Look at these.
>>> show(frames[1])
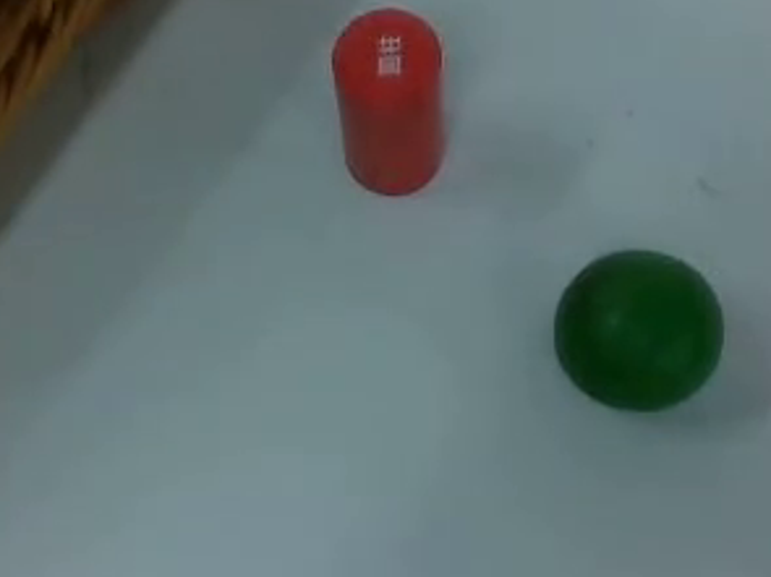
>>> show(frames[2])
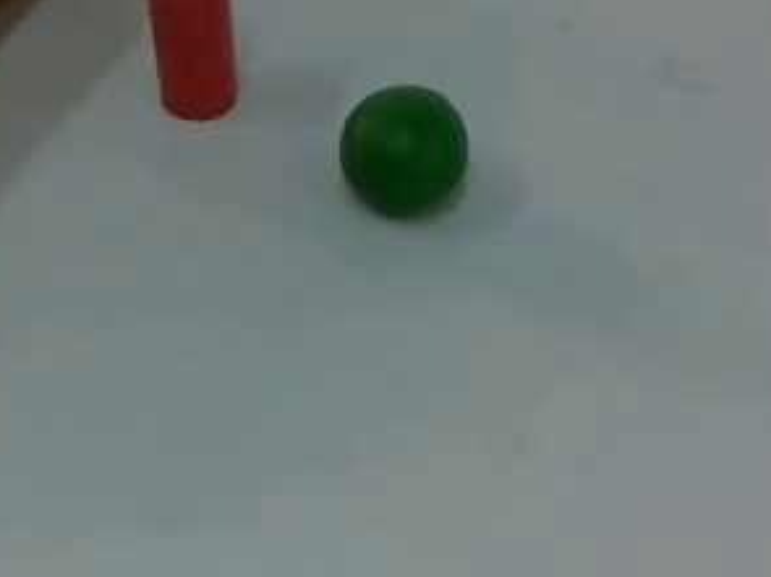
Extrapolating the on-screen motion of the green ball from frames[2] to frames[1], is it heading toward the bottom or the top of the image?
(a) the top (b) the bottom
(b)
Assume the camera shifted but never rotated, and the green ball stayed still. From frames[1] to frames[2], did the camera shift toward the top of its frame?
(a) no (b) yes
(a)
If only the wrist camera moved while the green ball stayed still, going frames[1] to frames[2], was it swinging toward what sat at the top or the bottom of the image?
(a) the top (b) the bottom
(b)
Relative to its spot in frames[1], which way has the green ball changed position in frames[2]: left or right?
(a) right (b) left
(b)
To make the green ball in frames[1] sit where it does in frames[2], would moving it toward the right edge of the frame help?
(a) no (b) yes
(a)
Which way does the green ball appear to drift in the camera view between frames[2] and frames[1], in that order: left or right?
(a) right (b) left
(a)
